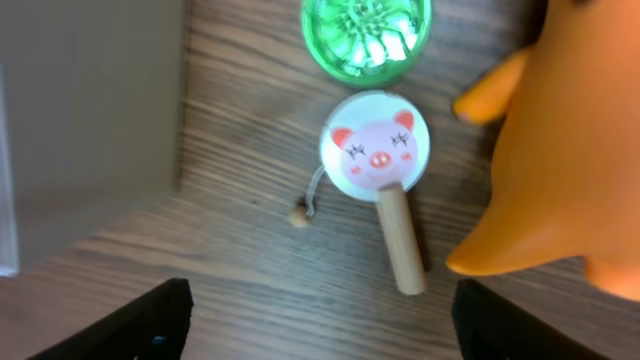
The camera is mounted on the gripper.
Question: What's the z-distance of the orange toy at pixel (560, 150) from the camera? Round it. Write numbers in words.
Answer: Ten centimetres

Question: Is the surface at (41, 218) nearer than 27 centimetres to the camera or not?
Answer: Yes

Question: Which sits closer to the camera, the surface at (499, 116) or the surface at (336, 280), in this frame?
Answer: The surface at (499, 116)

Question: How distant is the green round toy at pixel (367, 36) from the orange toy at pixel (560, 150)? Round it. Write numbers in words.
Answer: Eight centimetres

Question: What's the distance from my viewpoint to the green round toy at pixel (367, 36)? Round it. Write numbers in words.
Answer: Thirteen centimetres

